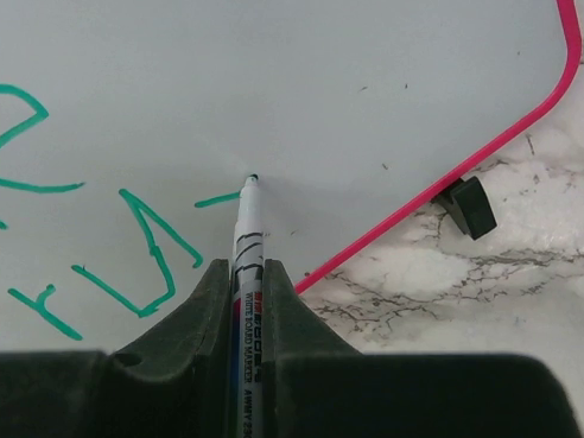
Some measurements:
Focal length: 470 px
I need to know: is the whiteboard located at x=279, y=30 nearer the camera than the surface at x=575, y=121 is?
yes
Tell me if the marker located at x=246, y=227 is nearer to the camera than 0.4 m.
yes
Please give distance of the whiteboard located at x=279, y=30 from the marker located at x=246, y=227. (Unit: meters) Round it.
0.07 m
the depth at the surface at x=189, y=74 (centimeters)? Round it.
16 cm
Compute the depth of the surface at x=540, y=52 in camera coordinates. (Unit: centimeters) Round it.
19 cm
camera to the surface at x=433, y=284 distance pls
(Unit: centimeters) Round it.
24 cm
